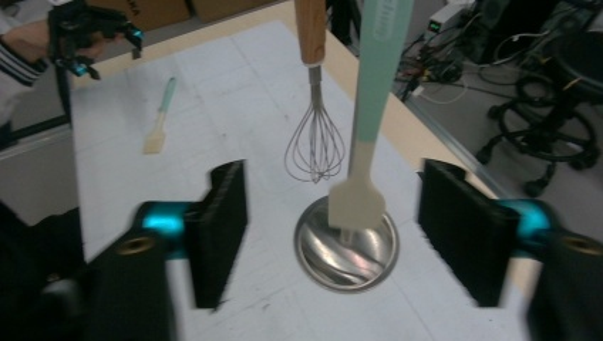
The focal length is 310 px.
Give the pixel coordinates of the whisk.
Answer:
(313,107)

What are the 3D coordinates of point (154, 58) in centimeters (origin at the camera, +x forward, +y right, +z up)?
(73.2, -35.1, 26.4)

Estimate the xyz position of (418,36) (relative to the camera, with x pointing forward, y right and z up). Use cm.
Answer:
(175.2, 66.8, 76.2)

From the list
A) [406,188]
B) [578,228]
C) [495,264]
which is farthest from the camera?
[578,228]

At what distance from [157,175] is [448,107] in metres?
1.346

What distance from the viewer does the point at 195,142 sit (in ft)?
1.838

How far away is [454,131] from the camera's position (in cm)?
136.0

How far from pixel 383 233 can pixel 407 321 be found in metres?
0.113

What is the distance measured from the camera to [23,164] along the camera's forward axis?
1373mm

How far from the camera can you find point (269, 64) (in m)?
0.672

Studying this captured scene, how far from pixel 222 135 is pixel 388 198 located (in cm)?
31.1

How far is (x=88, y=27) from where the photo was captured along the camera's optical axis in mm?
508

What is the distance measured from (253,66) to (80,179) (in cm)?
39.7

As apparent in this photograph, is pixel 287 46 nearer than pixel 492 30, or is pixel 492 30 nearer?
pixel 287 46

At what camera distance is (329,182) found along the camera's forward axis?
0.495 metres

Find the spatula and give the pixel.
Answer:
(366, 115)

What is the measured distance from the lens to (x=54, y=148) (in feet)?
4.624

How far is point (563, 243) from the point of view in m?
0.062

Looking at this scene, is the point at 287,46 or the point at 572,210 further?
the point at 572,210
